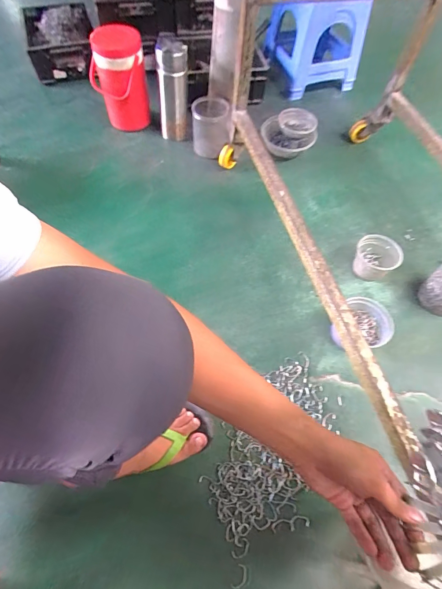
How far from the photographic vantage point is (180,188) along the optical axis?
40.50 inches

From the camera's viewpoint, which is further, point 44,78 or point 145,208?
point 44,78

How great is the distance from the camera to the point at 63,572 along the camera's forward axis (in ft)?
1.800

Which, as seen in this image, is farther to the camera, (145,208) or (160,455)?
(145,208)

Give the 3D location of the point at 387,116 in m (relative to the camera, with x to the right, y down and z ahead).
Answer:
(0.514, -0.549, 1.060)

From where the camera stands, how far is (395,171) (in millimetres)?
1062

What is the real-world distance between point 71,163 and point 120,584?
1042mm

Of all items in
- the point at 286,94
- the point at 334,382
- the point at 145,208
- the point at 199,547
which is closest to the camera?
the point at 199,547

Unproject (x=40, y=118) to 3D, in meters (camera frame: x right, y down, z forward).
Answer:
(-0.592, -0.576, 1.126)

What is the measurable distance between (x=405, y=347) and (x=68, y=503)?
2.462ft

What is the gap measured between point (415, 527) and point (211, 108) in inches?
42.77

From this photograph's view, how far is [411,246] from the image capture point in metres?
0.933

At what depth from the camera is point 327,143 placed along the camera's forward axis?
1208 millimetres

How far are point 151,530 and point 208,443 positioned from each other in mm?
168

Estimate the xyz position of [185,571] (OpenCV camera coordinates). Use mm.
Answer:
(-58, 451, 560)

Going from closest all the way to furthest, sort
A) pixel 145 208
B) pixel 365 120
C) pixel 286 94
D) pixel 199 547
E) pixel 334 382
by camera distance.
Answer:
pixel 199 547 < pixel 334 382 < pixel 145 208 < pixel 365 120 < pixel 286 94

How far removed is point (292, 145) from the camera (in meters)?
1.076

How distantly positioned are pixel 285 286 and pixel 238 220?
0.244 metres

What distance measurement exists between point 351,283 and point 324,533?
0.530 meters

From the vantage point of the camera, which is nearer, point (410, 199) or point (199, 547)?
point (199, 547)

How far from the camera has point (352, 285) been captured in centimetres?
84.9

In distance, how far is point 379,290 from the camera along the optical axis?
2.784 ft

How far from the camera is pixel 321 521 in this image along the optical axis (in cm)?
59.7
